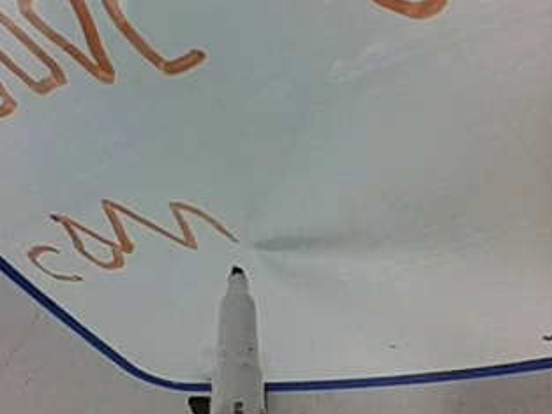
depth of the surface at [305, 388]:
22 cm
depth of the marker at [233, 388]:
11 cm
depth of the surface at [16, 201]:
16 cm
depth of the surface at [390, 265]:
15 cm
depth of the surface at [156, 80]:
12 cm
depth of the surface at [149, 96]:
12 cm
